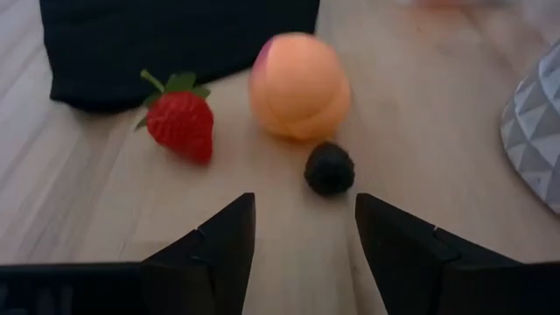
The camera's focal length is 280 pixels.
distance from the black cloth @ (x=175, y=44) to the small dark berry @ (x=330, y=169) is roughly 154 millimeters
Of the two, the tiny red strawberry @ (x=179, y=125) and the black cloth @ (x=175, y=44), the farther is the black cloth.
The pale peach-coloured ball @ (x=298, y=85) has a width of 49 millimeters.
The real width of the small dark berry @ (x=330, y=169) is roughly 24 millimeters.
